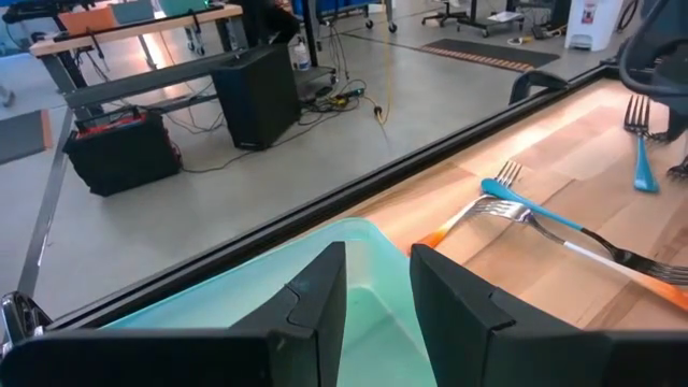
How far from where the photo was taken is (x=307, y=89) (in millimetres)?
3178

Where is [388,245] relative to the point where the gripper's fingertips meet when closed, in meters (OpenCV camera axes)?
(0.019, 0.016, 0.138)

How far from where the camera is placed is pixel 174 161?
7.246 feet

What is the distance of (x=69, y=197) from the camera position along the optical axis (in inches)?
86.93

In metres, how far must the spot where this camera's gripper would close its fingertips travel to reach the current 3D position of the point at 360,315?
0.18

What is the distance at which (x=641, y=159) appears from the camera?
39.0 centimetres

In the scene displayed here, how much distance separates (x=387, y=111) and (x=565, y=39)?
7.522ft

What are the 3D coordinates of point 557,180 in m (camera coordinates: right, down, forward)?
(0.233, -0.019, 0.384)

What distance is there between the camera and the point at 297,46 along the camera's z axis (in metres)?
3.32

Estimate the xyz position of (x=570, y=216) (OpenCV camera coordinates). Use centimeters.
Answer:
(21.7, 1.9, 33.6)

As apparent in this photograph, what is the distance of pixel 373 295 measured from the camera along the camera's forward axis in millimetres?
288

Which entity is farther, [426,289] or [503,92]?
[503,92]

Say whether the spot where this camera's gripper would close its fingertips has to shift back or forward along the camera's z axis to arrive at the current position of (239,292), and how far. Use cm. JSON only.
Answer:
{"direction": "forward", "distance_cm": 14.7}

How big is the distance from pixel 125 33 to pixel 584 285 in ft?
8.87

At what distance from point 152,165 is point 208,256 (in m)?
2.14

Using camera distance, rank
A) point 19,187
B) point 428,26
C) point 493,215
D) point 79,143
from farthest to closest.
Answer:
point 428,26 > point 19,187 > point 79,143 > point 493,215

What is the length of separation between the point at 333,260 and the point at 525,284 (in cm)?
24.5

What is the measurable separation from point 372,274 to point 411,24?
5.35 meters

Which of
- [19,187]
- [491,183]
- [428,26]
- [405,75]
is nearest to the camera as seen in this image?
[491,183]

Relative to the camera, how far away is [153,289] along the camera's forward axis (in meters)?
0.30

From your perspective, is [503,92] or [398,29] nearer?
[503,92]

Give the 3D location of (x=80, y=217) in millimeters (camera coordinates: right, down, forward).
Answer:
(-1557, 122, 2010)

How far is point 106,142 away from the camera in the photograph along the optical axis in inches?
78.13

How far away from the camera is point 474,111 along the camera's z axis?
2521 millimetres

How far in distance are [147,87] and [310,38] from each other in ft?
5.37

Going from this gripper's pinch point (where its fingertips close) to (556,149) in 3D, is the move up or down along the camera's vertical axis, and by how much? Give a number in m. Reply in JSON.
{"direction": "up", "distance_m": 0.078}

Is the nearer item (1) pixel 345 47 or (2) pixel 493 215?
(2) pixel 493 215
